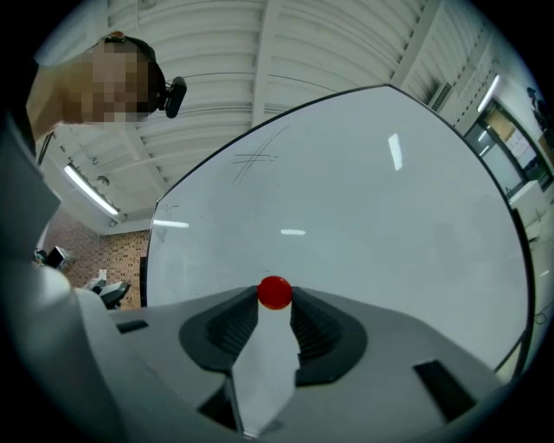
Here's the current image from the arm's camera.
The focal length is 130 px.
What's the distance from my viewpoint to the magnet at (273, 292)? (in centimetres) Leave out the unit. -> 9.7
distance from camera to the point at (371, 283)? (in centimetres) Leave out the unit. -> 15.4
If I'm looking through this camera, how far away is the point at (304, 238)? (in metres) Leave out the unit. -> 0.217
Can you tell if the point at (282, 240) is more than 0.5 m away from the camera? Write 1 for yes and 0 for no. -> 0
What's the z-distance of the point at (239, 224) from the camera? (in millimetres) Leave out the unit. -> 280
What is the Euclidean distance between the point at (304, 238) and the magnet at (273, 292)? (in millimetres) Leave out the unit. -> 133
